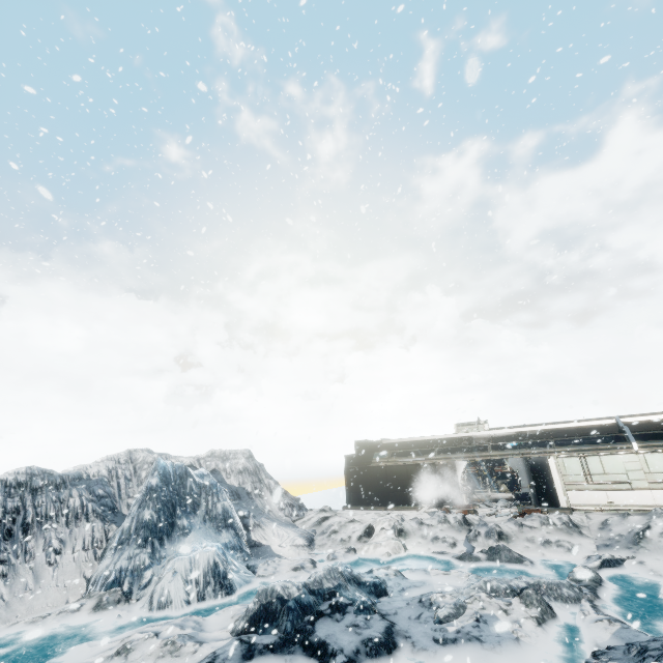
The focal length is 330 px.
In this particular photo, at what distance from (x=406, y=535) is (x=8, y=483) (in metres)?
19.5

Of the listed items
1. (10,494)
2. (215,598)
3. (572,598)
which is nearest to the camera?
(572,598)

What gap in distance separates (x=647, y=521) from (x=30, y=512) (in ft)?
91.1

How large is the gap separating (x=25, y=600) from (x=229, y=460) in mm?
12489

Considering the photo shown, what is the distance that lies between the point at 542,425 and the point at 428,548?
13.0 meters

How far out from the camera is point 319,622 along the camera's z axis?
9266 millimetres

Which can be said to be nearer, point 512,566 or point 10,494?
point 512,566

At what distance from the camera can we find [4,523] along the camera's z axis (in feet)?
46.8

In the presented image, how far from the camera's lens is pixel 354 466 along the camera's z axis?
84.6 ft

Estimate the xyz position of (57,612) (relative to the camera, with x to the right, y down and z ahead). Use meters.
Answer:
(-9.75, 10.01, 11.80)

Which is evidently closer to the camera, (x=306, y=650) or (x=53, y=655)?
(x=306, y=650)

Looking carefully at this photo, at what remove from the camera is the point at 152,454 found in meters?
22.5

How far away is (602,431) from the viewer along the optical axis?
66.2ft

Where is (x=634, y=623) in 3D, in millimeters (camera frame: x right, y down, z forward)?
(8412, 8096, 9203)

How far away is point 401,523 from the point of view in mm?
18219

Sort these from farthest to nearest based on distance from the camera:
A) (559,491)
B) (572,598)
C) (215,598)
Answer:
(559,491) > (215,598) > (572,598)

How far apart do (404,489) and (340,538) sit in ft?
22.6

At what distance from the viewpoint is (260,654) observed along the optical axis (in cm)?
846

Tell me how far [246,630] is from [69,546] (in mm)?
11298

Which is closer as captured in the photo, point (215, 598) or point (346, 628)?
point (346, 628)

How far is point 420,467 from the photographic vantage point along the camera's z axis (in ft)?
75.9

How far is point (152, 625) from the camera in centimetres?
1059

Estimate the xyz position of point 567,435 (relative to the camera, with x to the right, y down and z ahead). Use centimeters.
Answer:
(1490, 658, 2095)
